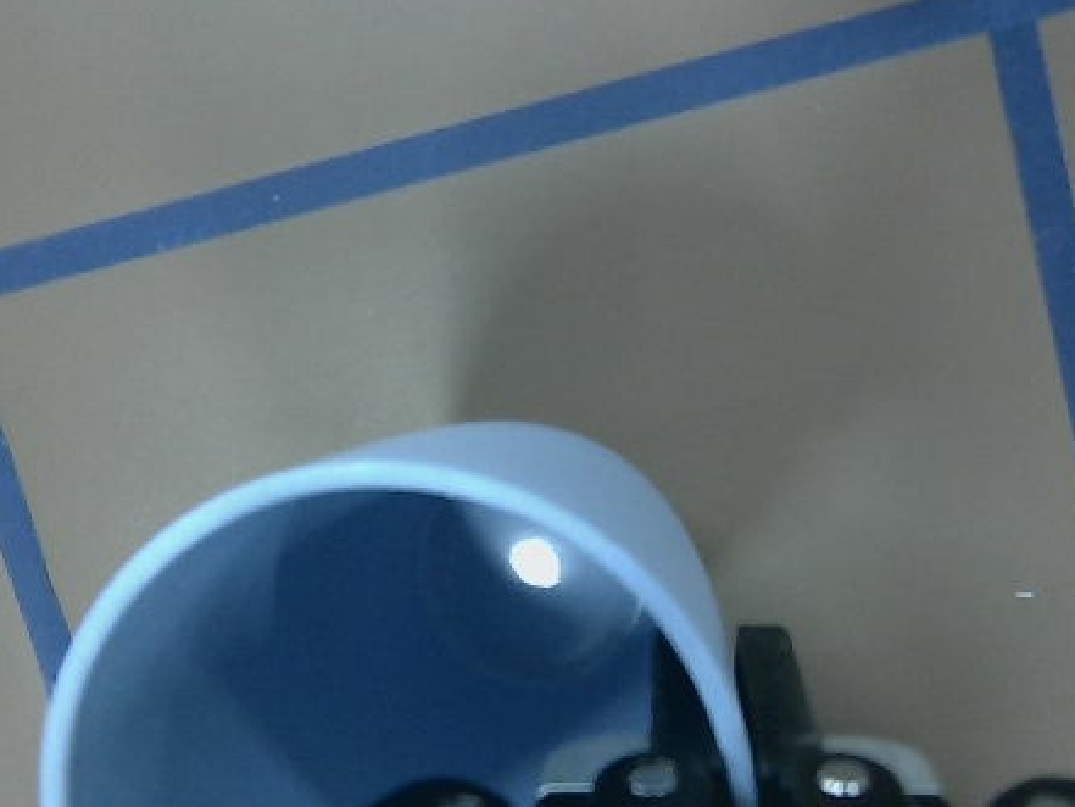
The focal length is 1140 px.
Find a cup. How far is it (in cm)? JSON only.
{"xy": [374, 618], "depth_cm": 22.5}
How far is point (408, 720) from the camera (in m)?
0.219
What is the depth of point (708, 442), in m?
0.250
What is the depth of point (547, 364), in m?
0.250
